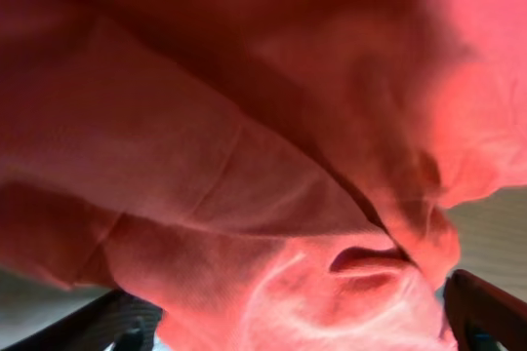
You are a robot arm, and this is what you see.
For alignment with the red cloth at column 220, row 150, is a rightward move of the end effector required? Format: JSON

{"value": false}

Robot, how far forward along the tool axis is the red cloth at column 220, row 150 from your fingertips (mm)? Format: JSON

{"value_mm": 10}

